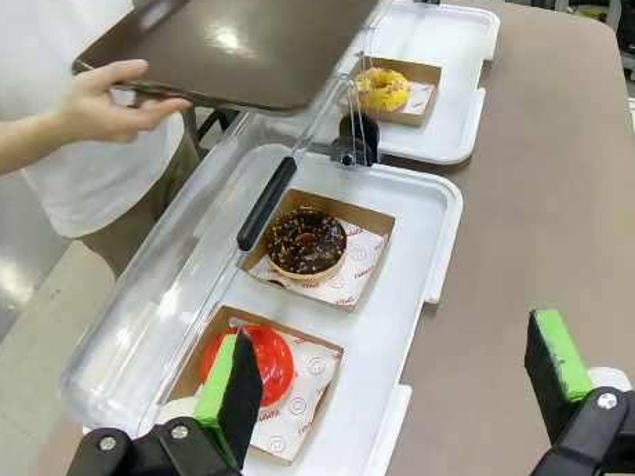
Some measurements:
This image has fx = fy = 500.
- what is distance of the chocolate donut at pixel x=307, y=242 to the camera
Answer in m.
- The chocolate donut at pixel x=307, y=242 sits about 0.562m away.
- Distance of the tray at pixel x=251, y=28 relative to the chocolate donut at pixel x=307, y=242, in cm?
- Best guess: 24.8cm.
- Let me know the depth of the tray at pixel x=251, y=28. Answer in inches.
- About 20.9in.
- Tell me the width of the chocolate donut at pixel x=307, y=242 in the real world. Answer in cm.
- Close to 8.9cm.
